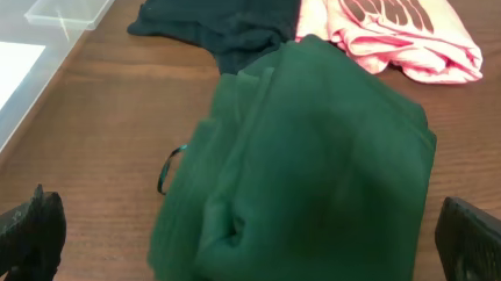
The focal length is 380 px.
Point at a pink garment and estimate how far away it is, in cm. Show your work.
Pixel: (376, 8)
Edge pixels: (303, 0), (468, 34)
Span in pixels = √((468 - 303)² + (34 - 0)²) = 168 px
True span ≈ 15.5 cm
Distance from the camera = focal length · true span / span in pixels = 380 · 15.5 / 168 = 35.1 cm
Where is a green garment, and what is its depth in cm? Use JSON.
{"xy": [288, 222], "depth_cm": 17.0}
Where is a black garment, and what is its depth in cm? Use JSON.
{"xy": [221, 6], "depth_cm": 36.3}
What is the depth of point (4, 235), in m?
0.07
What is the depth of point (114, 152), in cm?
26.5
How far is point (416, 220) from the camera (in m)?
0.20
